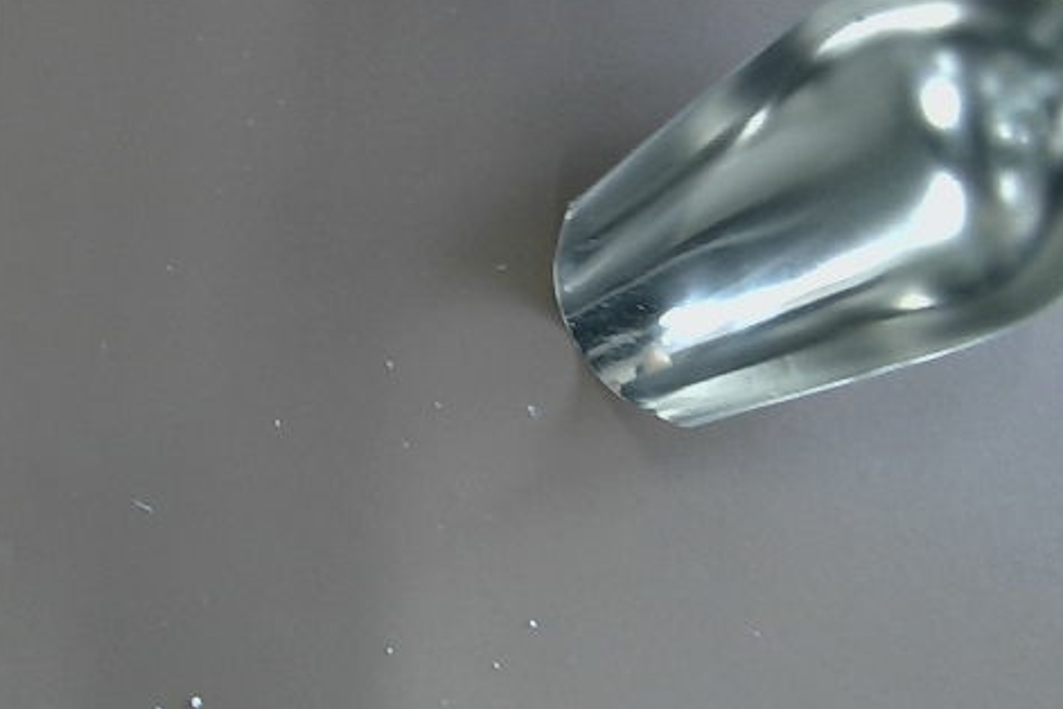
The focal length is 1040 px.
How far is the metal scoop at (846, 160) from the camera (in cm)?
27.5
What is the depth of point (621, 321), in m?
0.294
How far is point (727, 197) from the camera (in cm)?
28.1
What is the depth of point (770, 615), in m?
0.304
